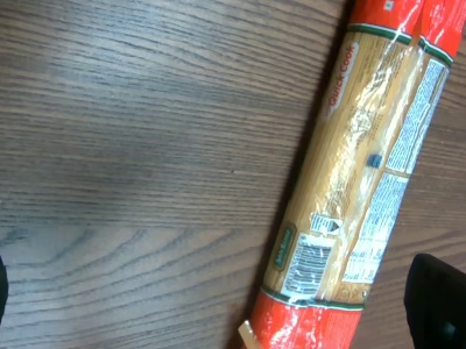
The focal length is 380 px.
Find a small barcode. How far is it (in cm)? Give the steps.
Pixel: (311, 255)
Endpoints: (297, 296), (317, 238)
Apparent size = sqrt((317 - 297)**2 + (296 - 238)**2) = 61 px
Physical size ~ 4.2 cm
Distance from the camera = focal length * physical size / apparent size = 380 * 4.2 / 61 = 26.2 cm
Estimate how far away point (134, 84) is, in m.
0.207
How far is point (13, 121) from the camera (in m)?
0.189
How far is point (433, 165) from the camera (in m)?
0.308
